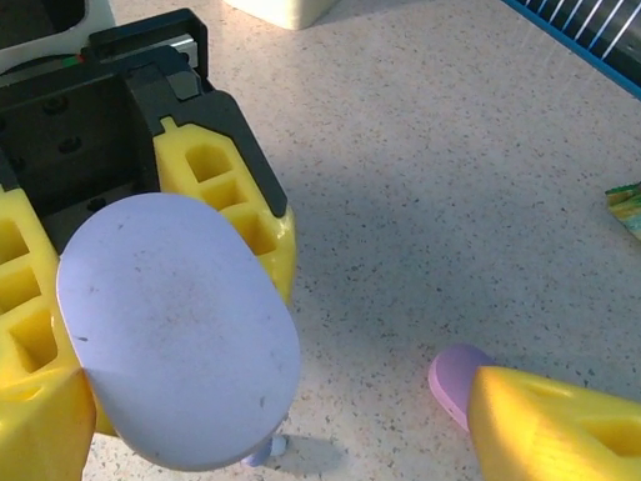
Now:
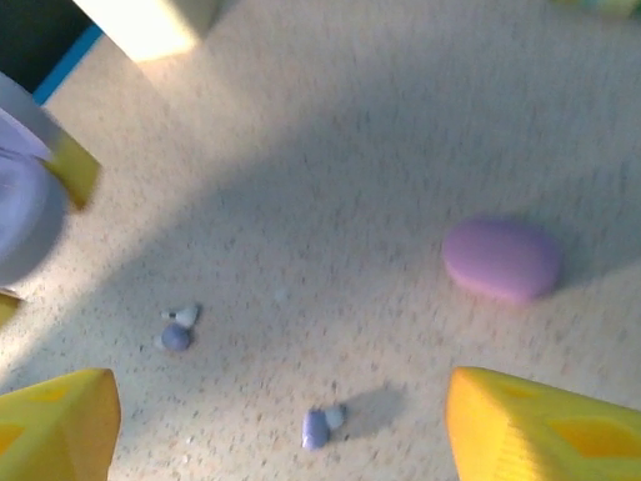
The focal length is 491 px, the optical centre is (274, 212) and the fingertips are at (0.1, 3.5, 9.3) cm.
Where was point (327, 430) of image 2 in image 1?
[267, 454]
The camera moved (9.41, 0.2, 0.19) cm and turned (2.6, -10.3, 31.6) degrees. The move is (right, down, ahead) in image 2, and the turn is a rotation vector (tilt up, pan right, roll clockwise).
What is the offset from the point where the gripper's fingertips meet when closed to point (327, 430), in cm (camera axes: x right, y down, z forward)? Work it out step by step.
In image 1: (267, 454)
Lens distortion: small
Without the rotation = (267, 454) rotated by (-2.6, 10.3, -31.6) degrees = (496, 432)
Disparity in x = 496 - 327 = 169 px
Pixels from centre = 496 - 274 = 222 px
Depth = (focal length * move right - pixels from centre * move ahead) / disparity = (491 * 9.41 - 222 * 0.19) / 169 = (4620.31 - 42.18) / 169 = 4578.13 / 169 = 27.1 cm
Right of the camera = (x - centre x) * depth / focal length = (327 - 274) * 27.1 / 491 = 2.9 cm
Down from the camera = (y - centre y) * depth / focal length = (430 - 212) * 27.1 / 491 = 12.0 cm
Offset = (right, down, depth) - fingertips = (2.9, 12.0, 27.1) - (0.1, 3.5, 9.3) = (2.8, 8.5, 17.8) cm
If I closed now, would that point be between the fingertips? no
